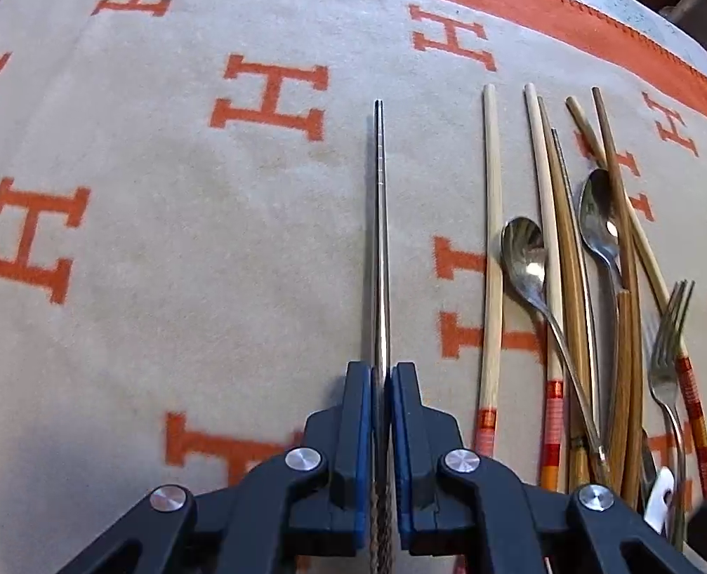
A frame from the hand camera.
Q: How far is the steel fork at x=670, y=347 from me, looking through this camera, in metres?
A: Maybe 0.159 m.
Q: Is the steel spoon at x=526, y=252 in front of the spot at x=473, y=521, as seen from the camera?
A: no
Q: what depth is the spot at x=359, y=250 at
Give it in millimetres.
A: It's 148 mm away.
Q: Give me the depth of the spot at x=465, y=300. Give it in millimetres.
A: About 150 mm from the camera.
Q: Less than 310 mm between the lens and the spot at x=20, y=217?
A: yes
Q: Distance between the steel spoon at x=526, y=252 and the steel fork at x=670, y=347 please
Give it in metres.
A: It comes to 0.091 m.
